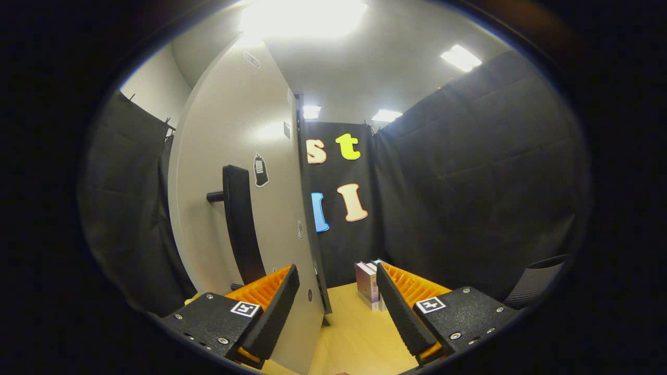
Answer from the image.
Depth estimate for the small box near (366, 284), please.
Answer:
55.8 cm from the camera.
When you look at this photo, can you tell me which of the two, pixel (362, 162) or the black cloth wall near (468, 182), is positioned farther away from the camera that took it?
Answer:
That's pixel (362, 162).
Depth reading at pixel (339, 178)?
Answer:
Somewhere near 127.8 cm.
Camera-to-pixel (408, 184) range?
Answer:
Approximately 106.7 cm.
is pixel (398, 297) behind pixel (400, 106) depth-wise
Return a boolean.
Answer:
False
Compute the norm of the vector from the small box near (366, 284) to the black cloth wall near (468, 182).
Answer:
Close to 69.5 cm.
Work out how far pixel (425, 221) is from the camera's viewpoint.
Answer:
It's roughly 91.6 cm from the lens.
